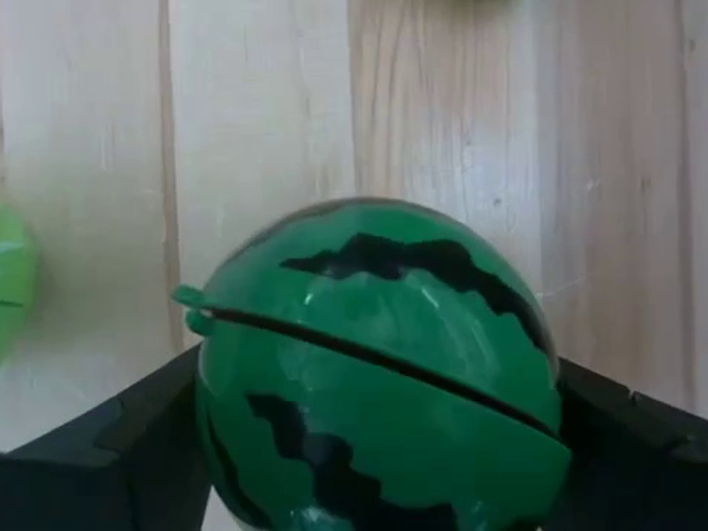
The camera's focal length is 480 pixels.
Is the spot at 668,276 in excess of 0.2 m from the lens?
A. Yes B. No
B
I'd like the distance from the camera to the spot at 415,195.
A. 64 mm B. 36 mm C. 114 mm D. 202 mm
C
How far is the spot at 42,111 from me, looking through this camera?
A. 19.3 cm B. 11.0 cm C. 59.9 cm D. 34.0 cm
B
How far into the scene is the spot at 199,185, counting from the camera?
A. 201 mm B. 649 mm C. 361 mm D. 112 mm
D
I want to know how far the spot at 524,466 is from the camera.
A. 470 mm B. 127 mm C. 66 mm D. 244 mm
C
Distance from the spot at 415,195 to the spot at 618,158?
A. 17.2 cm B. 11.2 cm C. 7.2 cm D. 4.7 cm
D
